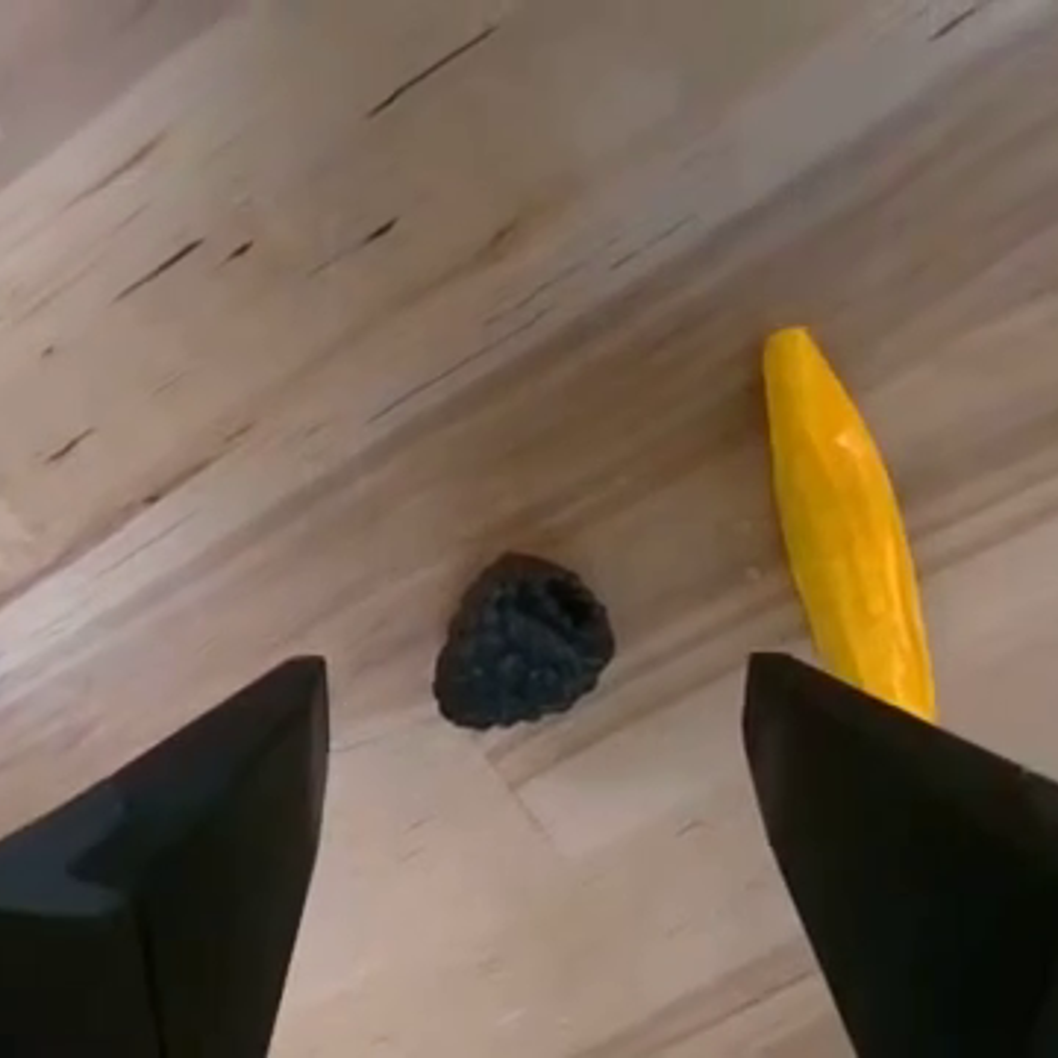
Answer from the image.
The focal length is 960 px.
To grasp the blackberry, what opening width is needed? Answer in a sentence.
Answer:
I'd put it at 0.021 m.
